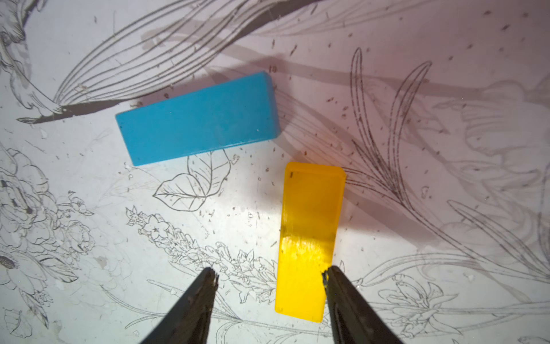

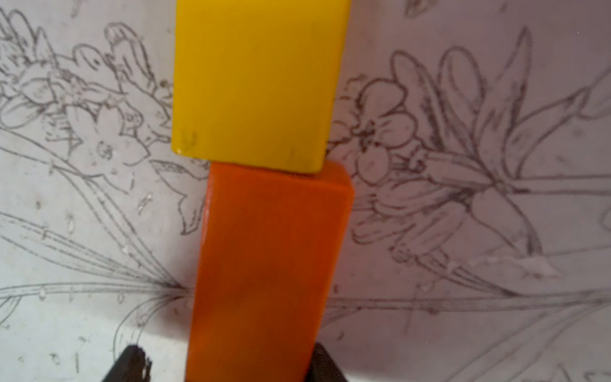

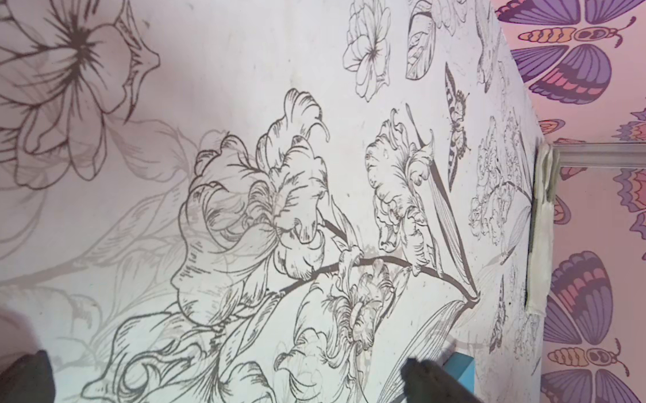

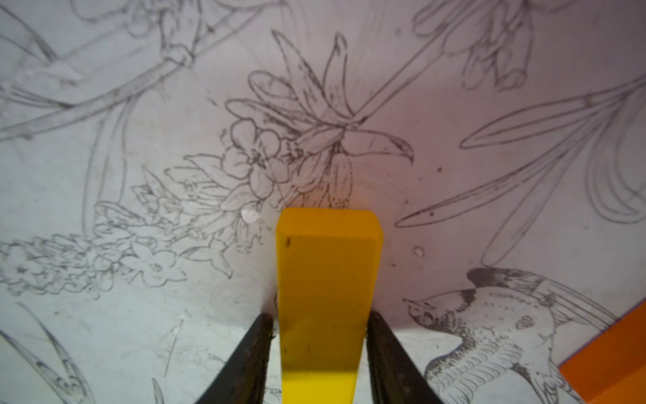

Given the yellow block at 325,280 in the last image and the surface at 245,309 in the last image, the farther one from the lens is the surface at 245,309 in the last image.
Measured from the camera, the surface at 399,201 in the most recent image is 75 mm away.
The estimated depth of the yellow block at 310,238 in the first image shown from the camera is 102 mm.
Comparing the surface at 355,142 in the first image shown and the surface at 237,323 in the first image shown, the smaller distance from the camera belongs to the surface at 355,142 in the first image shown.
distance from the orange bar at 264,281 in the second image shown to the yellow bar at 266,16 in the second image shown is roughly 50 mm
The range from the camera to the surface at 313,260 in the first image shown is 104 mm.
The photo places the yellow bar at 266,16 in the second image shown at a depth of 62 mm.
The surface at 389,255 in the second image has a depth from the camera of 98 mm.
